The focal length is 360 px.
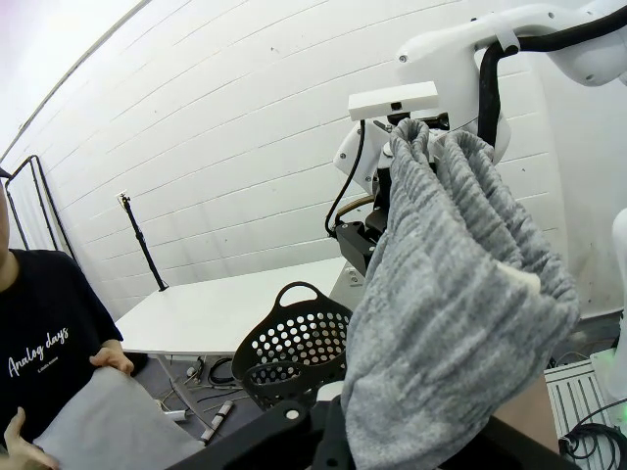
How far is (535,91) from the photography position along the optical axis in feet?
3.564

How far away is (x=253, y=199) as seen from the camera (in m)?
1.531

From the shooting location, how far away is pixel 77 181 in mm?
1871

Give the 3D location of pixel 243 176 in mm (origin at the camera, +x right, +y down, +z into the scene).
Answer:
(-298, -275, 1498)

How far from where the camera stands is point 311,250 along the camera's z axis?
154.8 centimetres

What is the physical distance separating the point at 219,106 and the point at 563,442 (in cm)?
158.1

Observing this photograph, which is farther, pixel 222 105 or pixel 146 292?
pixel 146 292

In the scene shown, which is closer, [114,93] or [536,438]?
[536,438]

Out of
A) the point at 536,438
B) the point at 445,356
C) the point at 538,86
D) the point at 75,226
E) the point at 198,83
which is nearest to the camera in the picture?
the point at 445,356

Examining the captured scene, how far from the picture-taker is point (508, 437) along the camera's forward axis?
6.9 centimetres

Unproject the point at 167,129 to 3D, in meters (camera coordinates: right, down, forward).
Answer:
(-0.681, -0.518, 1.514)

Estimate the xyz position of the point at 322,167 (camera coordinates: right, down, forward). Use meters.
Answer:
(0.041, -0.287, 1.387)

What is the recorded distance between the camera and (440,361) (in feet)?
0.210

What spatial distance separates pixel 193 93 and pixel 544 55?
4.771 feet

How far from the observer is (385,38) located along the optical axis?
1.112 metres

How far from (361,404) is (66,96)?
232.8 centimetres

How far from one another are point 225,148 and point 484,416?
1.525 metres

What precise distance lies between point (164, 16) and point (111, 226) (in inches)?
49.71

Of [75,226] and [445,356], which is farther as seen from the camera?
[75,226]

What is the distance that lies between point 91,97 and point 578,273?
262.3 cm

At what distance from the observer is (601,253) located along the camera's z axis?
122.0cm

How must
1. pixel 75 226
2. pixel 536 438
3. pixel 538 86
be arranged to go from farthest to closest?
1. pixel 75 226
2. pixel 538 86
3. pixel 536 438

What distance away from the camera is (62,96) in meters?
1.640
